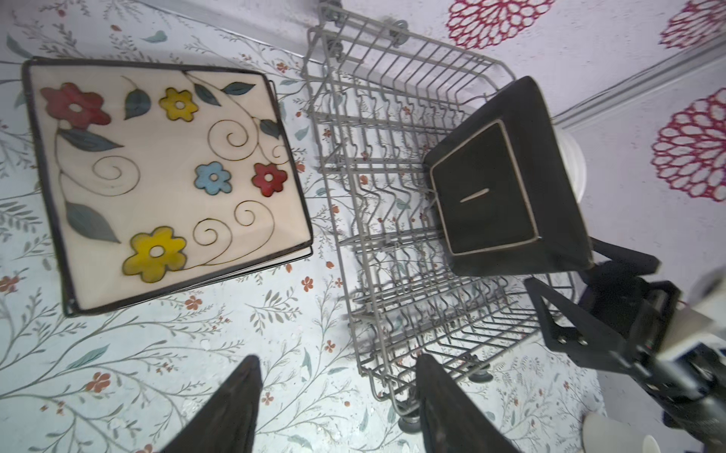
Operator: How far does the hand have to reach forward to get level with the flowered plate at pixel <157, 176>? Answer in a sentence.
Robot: Projected onto the approach axis, the distance from the fingertips to the flowered plate comes to 181 mm.
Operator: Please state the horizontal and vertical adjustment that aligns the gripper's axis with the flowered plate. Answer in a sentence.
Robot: The horizontal and vertical correction to target the flowered plate is 175 mm left and 16 mm up.
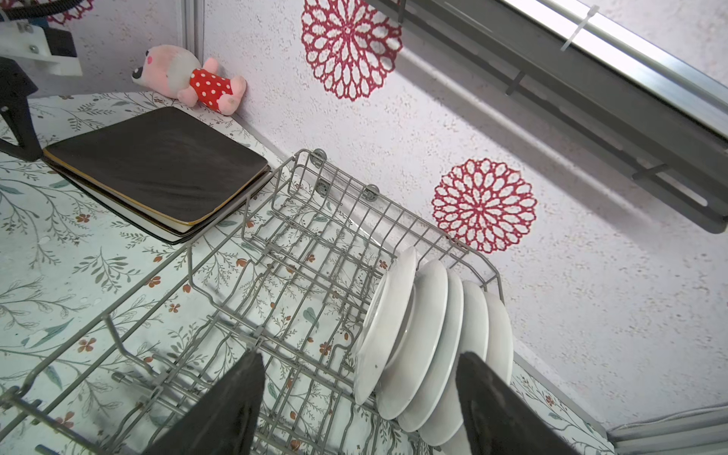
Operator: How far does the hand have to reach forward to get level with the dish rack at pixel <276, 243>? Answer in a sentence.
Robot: Projected onto the approach axis, the distance from the fingertips to the dish rack at pixel <276, 243> comes to 307 mm.
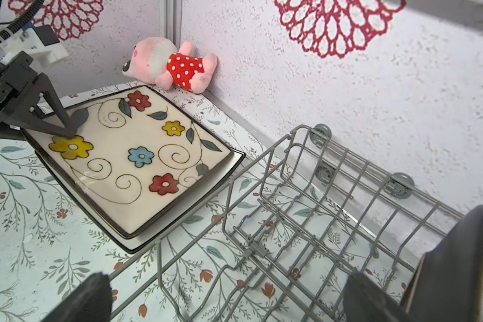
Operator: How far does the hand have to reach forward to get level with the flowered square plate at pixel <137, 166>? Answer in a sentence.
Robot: Projected onto the approach axis, the distance from the fingertips to the flowered square plate at pixel <137, 166> comes to 254 mm.
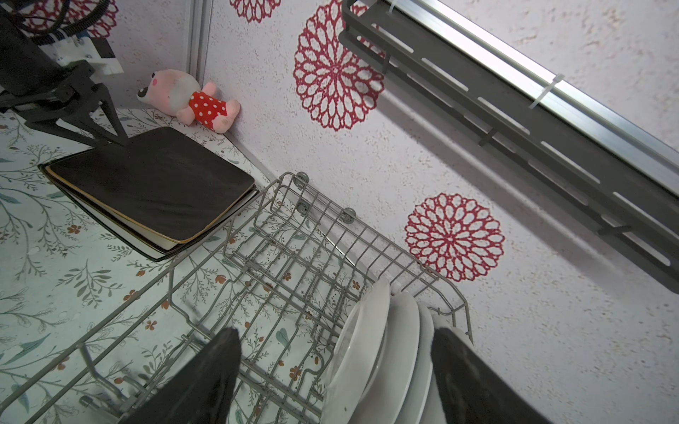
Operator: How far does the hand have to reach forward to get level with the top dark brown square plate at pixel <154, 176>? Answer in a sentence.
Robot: Projected onto the approach axis, the distance from the fingertips to the top dark brown square plate at pixel <154, 176> comes to 301 mm.
